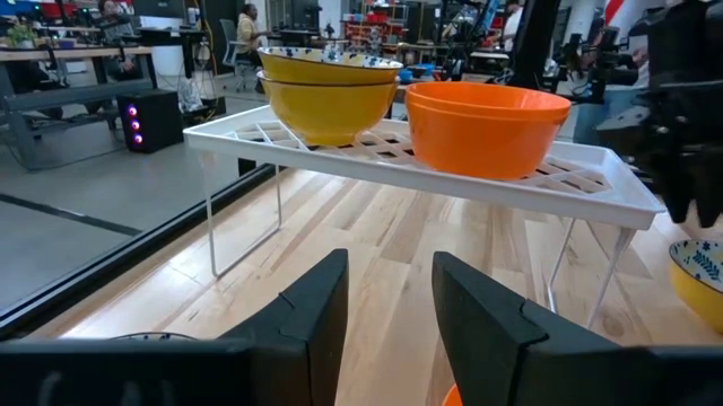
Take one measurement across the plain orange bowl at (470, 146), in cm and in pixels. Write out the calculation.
Physical size ~ 9.8 cm
Edge pixels: (410, 135), (547, 149)
Size in pixels = sqrt((547 - 410)**2 + (149 - 135)**2) = 138 px
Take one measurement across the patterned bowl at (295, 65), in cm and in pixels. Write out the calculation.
Physical size ~ 10.5 cm
Edge pixels: (262, 63), (398, 72)
Size in pixels = sqrt((398 - 262)**2 + (72 - 63)**2) = 136 px
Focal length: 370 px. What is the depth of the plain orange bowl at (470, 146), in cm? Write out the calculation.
Distance = focal length * physical size / size in pixels = 370 * 9.8 / 138 = 26.3 cm
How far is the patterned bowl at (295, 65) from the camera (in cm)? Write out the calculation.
Distance = focal length * physical size / size in pixels = 370 * 10.5 / 136 = 28.6 cm
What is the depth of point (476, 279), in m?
0.085
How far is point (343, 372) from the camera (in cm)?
28.2
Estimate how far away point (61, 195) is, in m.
2.399
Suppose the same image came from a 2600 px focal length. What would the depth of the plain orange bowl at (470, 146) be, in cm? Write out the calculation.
Distance = focal length * physical size / size in pixels = 2600 * 9.8 / 138 = 184.6 cm
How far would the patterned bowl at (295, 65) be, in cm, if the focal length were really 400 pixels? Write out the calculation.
Distance = focal length * physical size / size in pixels = 400 * 10.5 / 136 = 30.9 cm
